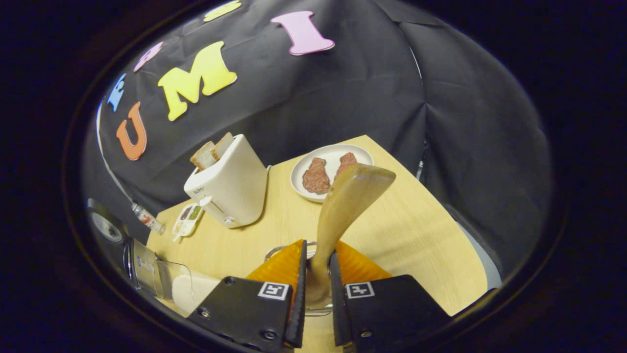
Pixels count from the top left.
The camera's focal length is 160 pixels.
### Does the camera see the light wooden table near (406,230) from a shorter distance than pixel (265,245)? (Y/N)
Y

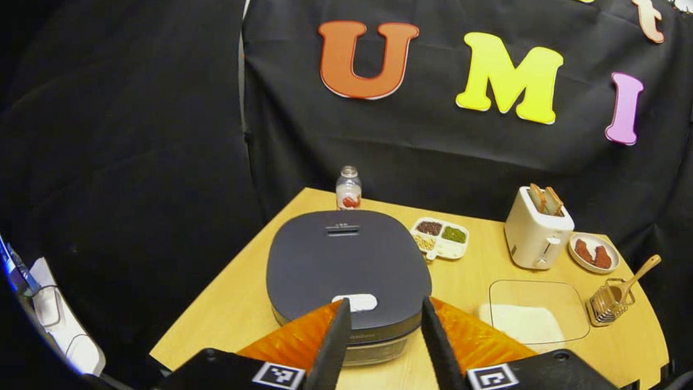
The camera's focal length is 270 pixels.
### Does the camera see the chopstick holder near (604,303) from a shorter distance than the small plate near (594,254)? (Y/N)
Y

